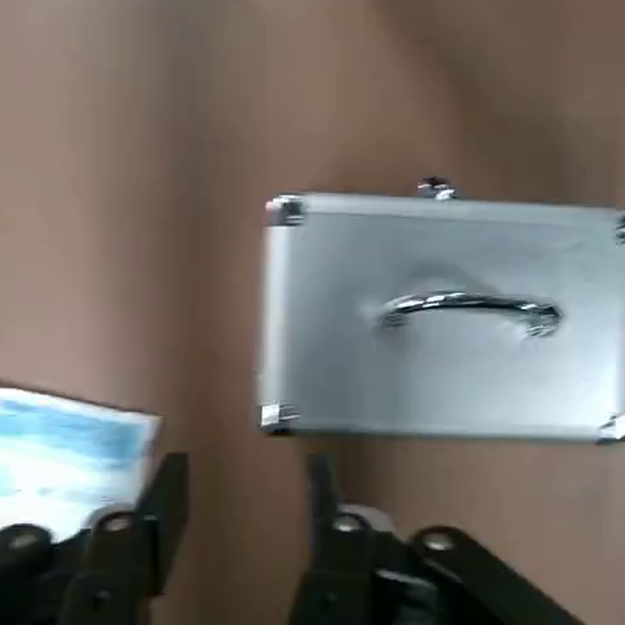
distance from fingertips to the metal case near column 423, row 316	213 mm
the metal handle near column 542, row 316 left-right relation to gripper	right
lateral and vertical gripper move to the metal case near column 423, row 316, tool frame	right: 101 mm, up: 24 mm
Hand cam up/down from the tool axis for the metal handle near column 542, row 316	up
